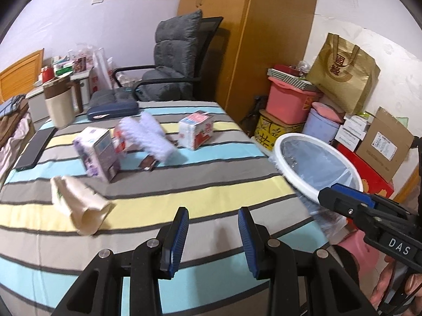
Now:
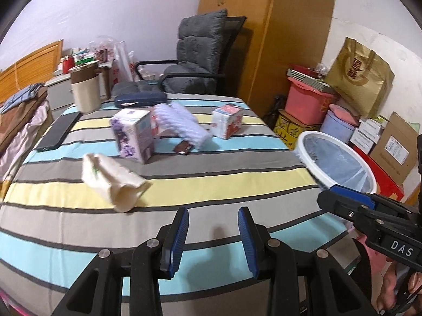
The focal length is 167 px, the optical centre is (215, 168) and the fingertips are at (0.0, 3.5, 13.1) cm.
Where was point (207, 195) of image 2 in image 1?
[170, 215]
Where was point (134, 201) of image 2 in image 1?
[99, 224]
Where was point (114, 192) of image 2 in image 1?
[78, 216]
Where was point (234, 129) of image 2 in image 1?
[203, 138]
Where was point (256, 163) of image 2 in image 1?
[225, 175]
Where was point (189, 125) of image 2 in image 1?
[152, 139]
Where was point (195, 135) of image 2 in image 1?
[158, 150]
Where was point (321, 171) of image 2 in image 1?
[298, 178]
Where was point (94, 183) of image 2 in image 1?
[59, 208]
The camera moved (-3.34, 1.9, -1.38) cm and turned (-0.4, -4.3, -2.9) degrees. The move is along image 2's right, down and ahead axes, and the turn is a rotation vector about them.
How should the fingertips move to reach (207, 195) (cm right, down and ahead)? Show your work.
Same point in image 1: (170, 215)
Lens distortion: too large to triangulate
Estimated depth ≈ 21.1 cm
Right of the camera = (x − centre x) × depth ÷ focal length = (207 − 215) × 21.1 ÷ 167 = -1.0 cm
Down from the camera = (y − centre y) × depth ÷ focal length = (195 − 168) × 21.1 ÷ 167 = 3.4 cm
From the fingertips = (right, down, depth) − fingertips = (-1.0, 3.4, 21.1) − (0.0, 3.5, 13.1) = (-1.0, -0.1, 8.0) cm
Would closing now pinch that exact spot? no
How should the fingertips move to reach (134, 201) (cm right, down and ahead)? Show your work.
Same point in image 1: (99, 224)
Lens distortion: too large to triangulate
Estimated depth ≈ 18.2 cm
Right of the camera ≈ -9.7 cm
Down from the camera ≈ 4.1 cm
From the fingertips = (right, down, depth) − fingertips = (-9.7, 4.1, 18.2) − (0.0, 3.5, 13.1) = (-9.7, 0.6, 5.1) cm
Would closing now pinch that exact spot? no
